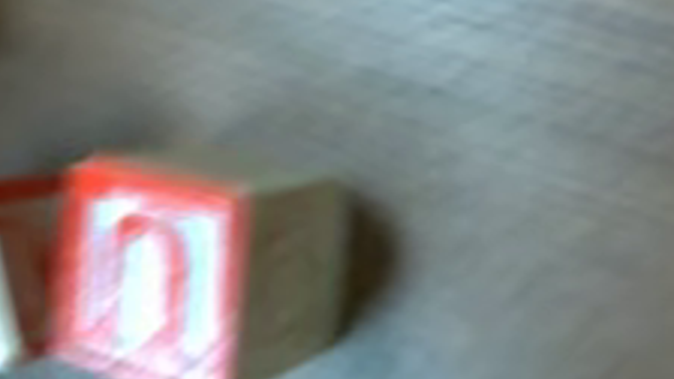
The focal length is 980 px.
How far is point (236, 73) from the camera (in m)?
0.164
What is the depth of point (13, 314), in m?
0.152
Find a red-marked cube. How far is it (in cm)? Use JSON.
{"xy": [203, 236], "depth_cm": 13.0}
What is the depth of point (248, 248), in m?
0.130
